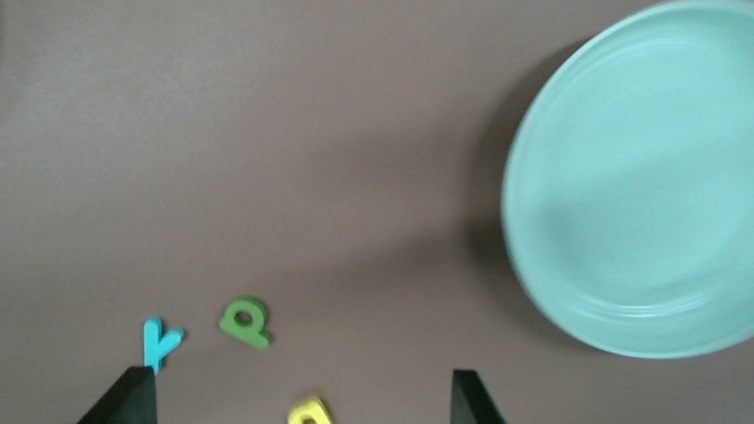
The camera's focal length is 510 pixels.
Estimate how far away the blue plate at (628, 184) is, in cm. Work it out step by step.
Real size: about 18.9 cm
Edge pixels: (627, 18), (627, 354)
Size in pixels = 354 - 18 = 336 px
Depth = focal length * real size / size in pixels = 510 * 18.9 / 336 = 28.7 cm
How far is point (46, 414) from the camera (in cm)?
31.9
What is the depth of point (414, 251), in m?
0.301
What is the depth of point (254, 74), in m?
0.280
